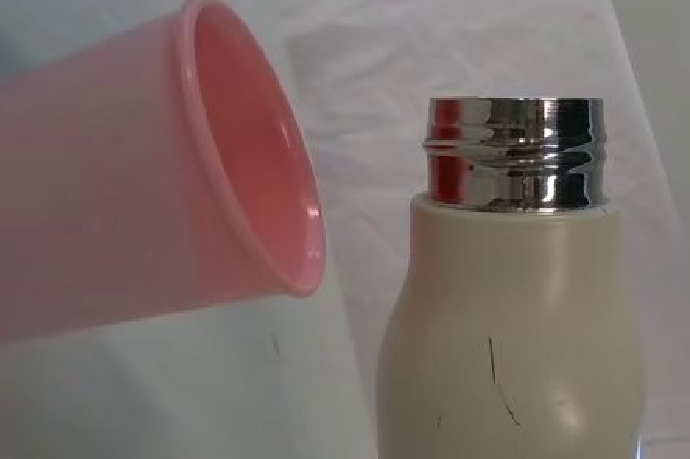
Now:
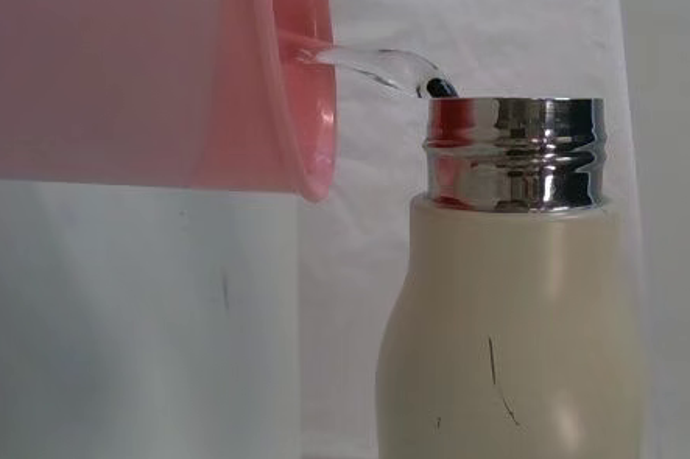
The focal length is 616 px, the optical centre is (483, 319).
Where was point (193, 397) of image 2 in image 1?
[268, 456]
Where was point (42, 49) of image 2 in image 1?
[56, 248]
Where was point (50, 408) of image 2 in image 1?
out of view
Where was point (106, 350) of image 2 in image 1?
[180, 441]
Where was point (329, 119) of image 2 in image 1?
[315, 212]
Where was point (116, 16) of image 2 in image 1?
[104, 210]
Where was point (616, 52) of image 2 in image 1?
[607, 17]
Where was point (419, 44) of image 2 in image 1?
[413, 60]
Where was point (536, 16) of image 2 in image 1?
[520, 2]
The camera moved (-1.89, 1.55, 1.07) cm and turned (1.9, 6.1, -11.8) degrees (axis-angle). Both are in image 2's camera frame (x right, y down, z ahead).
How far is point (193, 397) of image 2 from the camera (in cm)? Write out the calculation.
Match in image 1: (268, 456)
Lens distortion: small
Without the rotation = (268, 456) rotated by (-1.9, -6.1, 11.8) degrees = (162, 428)
Shift in x = 162 - 193 = -31 px
Pixels from centre = 162 - 483 = -321 px
Depth = (focal length * move right - pixels from centre * move ahead) / shift = (616 * (-1.89) - (-321) * 1.07) / (-31) = (-1164.24 - (-343.47)) / (-31) = -820.77 / (-31) = 26.5 cm
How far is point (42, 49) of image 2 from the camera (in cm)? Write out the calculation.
Match in image 1: (56, 248)
Lens distortion: small
Without the rotation = (56, 248) rotated by (-1.9, -6.1, 11.8) degrees = (-22, 164)
Shift in y = 164 - 49 = 115 px
Pixels from centre = 164 - 319 = -155 px
Depth = (focal length * move down - pixels from centre * move ahead) / shift = (616 * 1.55 - (-155) * 1.07) / 115 = (954.8 - (-165.85)) / 115 = 1120.65 / 115 = 9.7 cm
